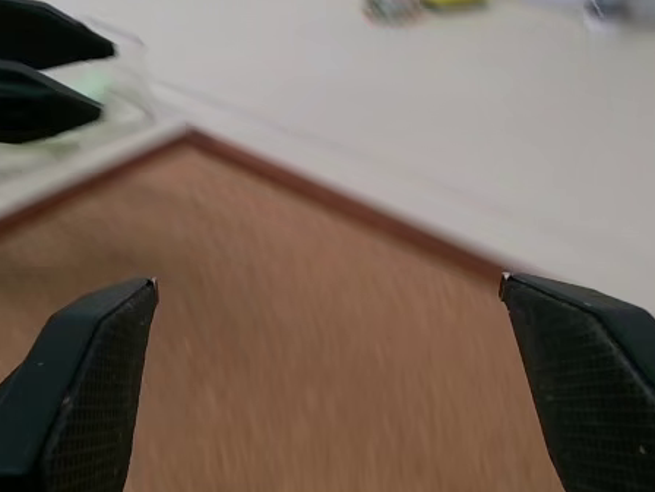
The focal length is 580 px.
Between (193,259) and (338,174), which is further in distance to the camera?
(338,174)

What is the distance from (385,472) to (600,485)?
4.46 inches

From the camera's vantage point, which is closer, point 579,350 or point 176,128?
point 579,350

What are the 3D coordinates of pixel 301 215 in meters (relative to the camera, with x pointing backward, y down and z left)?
(-0.292, -0.015, 0.014)

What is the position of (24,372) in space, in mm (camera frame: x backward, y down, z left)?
(-64, 15, 36)

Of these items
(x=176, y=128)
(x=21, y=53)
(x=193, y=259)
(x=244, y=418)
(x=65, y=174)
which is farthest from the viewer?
(x=176, y=128)

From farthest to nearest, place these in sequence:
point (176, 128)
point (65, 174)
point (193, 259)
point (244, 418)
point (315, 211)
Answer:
point (176, 128)
point (65, 174)
point (315, 211)
point (193, 259)
point (244, 418)

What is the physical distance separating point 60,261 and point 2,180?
0.371 ft

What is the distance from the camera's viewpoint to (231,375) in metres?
0.21

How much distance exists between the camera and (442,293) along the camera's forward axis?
249mm

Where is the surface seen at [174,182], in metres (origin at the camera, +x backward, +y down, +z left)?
(-0.315, -0.036, 0.086)

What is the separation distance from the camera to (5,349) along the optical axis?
0.21m

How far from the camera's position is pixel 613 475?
74 mm

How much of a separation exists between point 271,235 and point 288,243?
1.1 cm

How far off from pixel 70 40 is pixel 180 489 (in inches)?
6.99

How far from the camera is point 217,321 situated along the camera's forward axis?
0.752ft

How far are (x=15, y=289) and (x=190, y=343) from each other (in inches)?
3.54

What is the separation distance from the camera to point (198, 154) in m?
0.34

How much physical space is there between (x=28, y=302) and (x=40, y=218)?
67 millimetres

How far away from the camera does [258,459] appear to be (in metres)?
0.18

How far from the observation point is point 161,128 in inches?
15.30

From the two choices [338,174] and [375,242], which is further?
[338,174]

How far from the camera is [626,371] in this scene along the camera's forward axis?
0.235ft
